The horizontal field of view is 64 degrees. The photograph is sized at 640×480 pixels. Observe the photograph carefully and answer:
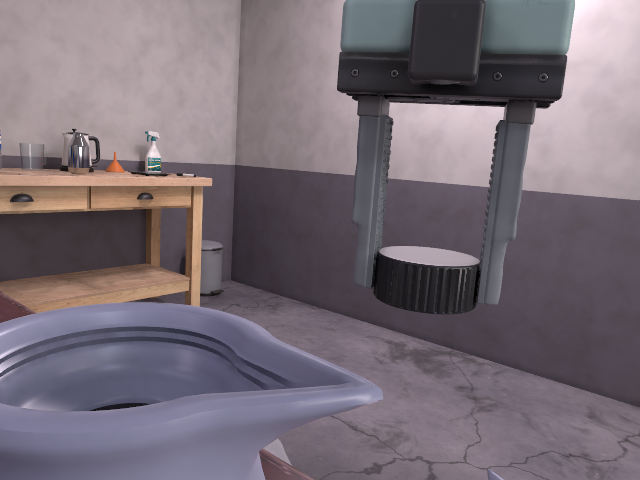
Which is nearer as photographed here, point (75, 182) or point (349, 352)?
point (75, 182)

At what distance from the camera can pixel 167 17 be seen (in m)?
3.468

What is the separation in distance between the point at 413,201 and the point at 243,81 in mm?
1767

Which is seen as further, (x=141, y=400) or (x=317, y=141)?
(x=317, y=141)

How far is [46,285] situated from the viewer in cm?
286.4

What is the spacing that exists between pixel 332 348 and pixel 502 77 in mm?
2705

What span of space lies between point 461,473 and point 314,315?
177.8 cm

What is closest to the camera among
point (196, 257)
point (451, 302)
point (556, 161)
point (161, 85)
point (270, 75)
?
point (451, 302)

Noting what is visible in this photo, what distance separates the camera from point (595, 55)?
238.0 centimetres

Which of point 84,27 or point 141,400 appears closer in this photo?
point 141,400

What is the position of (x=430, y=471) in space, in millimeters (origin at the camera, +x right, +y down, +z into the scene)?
(383, 802, 1773)

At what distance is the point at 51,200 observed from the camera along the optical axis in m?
2.535

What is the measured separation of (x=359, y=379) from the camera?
15.5cm

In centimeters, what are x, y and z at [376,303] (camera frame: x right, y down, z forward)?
(36.5, 41.0, 330.1)

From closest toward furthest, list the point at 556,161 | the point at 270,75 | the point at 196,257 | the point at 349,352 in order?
1. the point at 556,161
2. the point at 349,352
3. the point at 196,257
4. the point at 270,75

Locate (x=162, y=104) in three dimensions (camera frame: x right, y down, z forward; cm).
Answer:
(-109.0, -93.7, 353.8)

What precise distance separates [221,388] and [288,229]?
3.582 meters

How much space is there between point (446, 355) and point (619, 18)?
1855 millimetres

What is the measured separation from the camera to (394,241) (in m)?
3.175

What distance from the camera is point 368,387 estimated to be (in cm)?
15.1

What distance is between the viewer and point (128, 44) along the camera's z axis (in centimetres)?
329.2

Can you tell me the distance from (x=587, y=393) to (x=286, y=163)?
2.373 m

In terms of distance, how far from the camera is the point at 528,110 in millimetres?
256
